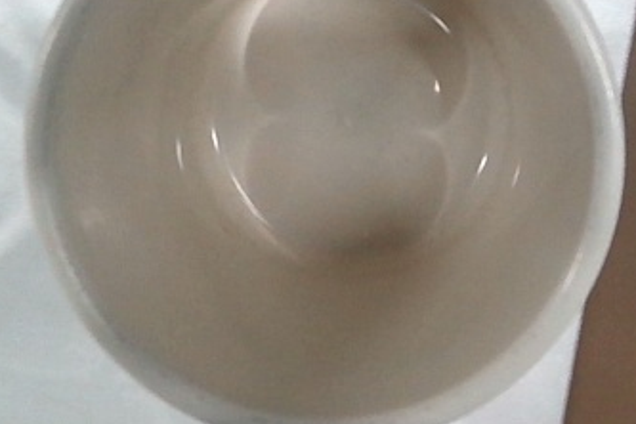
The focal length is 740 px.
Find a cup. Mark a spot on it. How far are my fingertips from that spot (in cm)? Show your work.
Where the fingertips would meet: at (345, 398), depth ≈ 16.4 cm
Cup: at (323, 136), depth ≈ 19.5 cm
Forward = object depth - fingertip depth = 19.5 - 16.4 = 3.1 cm
Right of the fingertips ≈ -0.8 cm
Down from the fingertips ≈ -5.8 cm
Distance = √(forward² + right² + down²) = √(3.1² + (-0.8)² + (-5.8)²) = 6.6 cm
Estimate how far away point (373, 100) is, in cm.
19.3
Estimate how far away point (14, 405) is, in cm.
35.9
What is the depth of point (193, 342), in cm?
13.7
